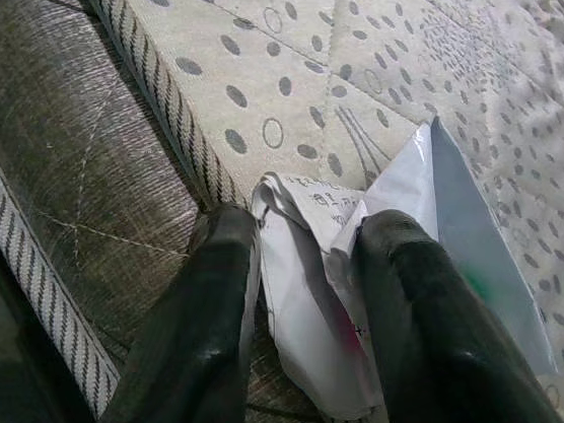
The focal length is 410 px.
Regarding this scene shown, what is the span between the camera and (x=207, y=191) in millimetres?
109

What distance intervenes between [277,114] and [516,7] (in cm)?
29.3

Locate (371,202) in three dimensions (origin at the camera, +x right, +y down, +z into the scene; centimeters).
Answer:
(2.7, -0.3, 12.6)

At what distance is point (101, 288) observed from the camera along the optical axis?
118 millimetres

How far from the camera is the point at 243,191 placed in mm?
116

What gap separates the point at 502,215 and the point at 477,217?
7.6 centimetres

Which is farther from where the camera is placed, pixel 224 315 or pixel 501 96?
pixel 501 96

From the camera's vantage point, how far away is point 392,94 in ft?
0.582

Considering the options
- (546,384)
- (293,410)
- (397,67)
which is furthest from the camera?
(397,67)

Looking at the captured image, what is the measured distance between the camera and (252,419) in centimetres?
9.6

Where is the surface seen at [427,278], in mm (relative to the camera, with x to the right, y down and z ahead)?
(23, 11, 67)

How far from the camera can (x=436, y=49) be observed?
21.8 centimetres

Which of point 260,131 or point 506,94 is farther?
point 506,94

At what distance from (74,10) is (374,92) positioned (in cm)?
11.3

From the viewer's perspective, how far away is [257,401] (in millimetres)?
95

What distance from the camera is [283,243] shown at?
4.53 inches

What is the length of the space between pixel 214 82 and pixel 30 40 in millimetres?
54

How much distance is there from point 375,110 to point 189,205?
9.3 cm

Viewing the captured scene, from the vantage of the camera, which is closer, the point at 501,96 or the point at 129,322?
the point at 129,322

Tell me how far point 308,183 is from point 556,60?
298 millimetres

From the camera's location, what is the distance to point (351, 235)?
10.8cm

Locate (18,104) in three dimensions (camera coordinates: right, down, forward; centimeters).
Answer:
(-7.9, -3.2, 12.2)

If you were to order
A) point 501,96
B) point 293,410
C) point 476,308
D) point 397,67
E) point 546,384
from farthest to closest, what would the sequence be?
point 501,96, point 397,67, point 546,384, point 293,410, point 476,308
